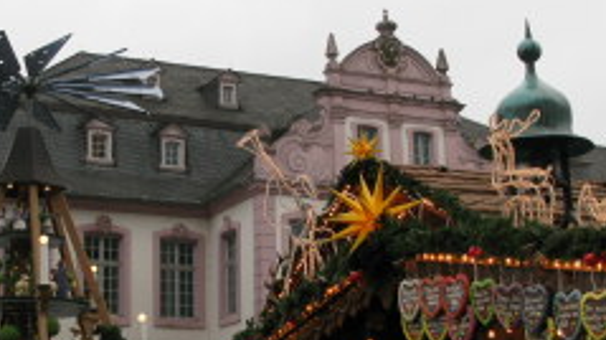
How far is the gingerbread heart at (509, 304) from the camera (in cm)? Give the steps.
Endpoints: (508, 283), (508, 331)
Real size ≈ 29.4 cm
Size in the image = 331 - 283 = 48 px
Focal length ≈ 1350 px
Distance = focal length * real size / size in the image = 1350 * 29.4 / 48 = 826.9 cm
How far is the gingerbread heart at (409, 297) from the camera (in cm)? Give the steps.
Endpoints: (410, 278), (410, 321)
Real size ≈ 28.5 cm
Size in the image = 321 - 278 = 43 px
Distance = focal length * real size / size in the image = 1350 * 28.5 / 43 = 894.8 cm
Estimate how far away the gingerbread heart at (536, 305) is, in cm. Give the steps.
Endpoints: (535, 283), (535, 333)
Real size ≈ 30.0 cm
Size in the image = 333 - 283 = 50 px
Distance = focal length * real size / size in the image = 1350 * 30.0 / 50 = 810.0 cm
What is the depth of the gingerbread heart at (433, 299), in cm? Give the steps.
Endpoints: (432, 277), (432, 317)
Real size ≈ 25.9 cm
Size in the image = 317 - 277 = 40 px
Distance = focal length * real size / size in the image = 1350 * 25.9 / 40 = 874.1 cm
